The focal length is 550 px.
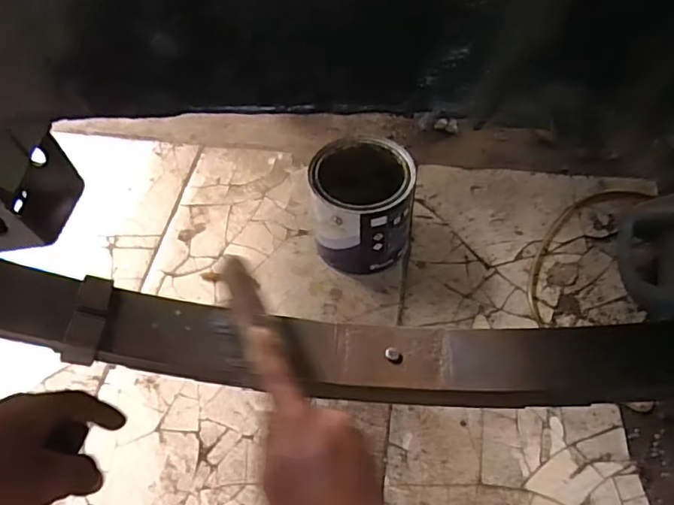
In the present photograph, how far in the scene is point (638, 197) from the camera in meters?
0.87

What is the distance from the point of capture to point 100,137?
100.7cm

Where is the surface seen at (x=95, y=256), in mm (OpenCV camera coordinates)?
(-374, 6, 858)

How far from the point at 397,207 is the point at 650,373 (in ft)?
1.19

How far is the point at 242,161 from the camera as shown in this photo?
972mm

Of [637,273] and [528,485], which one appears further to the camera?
[637,273]

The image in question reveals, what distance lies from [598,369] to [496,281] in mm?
336

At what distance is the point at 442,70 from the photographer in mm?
233

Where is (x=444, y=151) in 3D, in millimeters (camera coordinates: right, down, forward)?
(187, -177, 966)

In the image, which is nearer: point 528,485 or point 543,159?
point 528,485

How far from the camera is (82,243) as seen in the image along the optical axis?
864 millimetres

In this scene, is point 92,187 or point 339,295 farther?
point 92,187

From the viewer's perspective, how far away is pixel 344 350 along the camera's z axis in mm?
506

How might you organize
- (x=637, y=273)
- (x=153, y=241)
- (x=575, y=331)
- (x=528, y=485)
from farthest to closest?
(x=153, y=241) → (x=637, y=273) → (x=528, y=485) → (x=575, y=331)

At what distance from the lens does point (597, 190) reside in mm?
891

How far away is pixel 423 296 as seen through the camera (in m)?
0.81

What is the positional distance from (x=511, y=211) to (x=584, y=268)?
140 mm

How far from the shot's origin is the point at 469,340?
51.1 centimetres

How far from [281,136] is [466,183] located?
34.1 cm

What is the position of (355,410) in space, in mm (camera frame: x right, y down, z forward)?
(24, 210, 733)

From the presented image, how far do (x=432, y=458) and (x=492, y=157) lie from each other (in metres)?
0.51

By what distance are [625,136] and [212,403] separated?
29.94 inches

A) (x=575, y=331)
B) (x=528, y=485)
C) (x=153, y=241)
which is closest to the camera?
(x=575, y=331)
